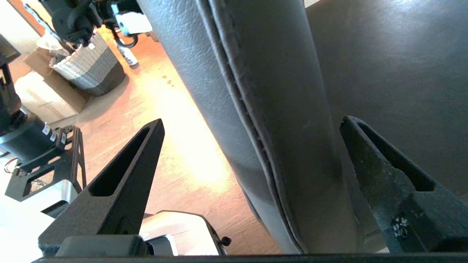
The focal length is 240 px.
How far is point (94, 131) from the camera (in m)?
1.537
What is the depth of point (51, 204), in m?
0.408
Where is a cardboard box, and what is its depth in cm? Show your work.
Position in the image: (54, 100)
Edges: (27, 108), (61, 76)
Size in the image = √((61 − 27)² + (108 − 76)²) = 47 px
Real size ≈ 36.8 cm
Distance = focal length × real size / size in the image = 240 × 36.8 / 47 = 187.9 cm
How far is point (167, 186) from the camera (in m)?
0.988
